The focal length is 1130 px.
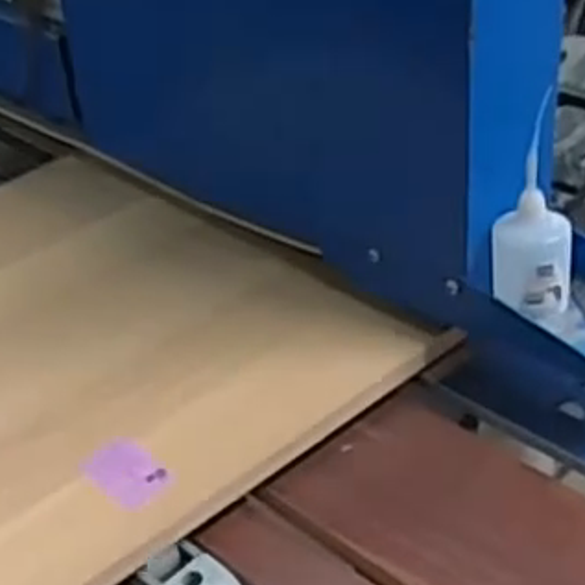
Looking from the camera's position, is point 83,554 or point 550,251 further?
point 550,251

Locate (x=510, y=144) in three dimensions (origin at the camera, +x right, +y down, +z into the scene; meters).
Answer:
(0.136, -0.092, 0.718)

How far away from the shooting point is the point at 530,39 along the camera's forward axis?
2.341 feet

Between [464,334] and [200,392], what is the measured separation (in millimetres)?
194

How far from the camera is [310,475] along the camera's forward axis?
759mm

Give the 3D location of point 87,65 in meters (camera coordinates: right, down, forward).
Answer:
(-0.186, -0.206, 1.018)

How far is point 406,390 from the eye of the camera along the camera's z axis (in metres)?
0.822

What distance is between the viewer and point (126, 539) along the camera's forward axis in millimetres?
674

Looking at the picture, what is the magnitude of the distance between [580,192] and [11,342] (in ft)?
1.597

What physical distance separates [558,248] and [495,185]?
0.061m

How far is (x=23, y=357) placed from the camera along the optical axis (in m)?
0.820

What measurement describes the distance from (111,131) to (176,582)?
50.9 centimetres

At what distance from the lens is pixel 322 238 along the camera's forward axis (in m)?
0.859

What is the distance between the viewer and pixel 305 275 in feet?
2.911

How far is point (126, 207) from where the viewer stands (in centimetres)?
99.4

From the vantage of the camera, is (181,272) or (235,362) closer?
(235,362)

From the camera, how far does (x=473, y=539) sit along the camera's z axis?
703 millimetres

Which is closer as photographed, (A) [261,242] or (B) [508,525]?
(B) [508,525]

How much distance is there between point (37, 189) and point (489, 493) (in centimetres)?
52.2

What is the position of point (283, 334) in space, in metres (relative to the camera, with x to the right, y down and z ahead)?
(-0.007, 0.031, 0.827)

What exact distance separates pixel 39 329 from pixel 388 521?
305mm

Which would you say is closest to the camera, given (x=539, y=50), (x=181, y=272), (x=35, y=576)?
(x=35, y=576)

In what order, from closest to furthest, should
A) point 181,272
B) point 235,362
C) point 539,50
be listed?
point 539,50, point 235,362, point 181,272
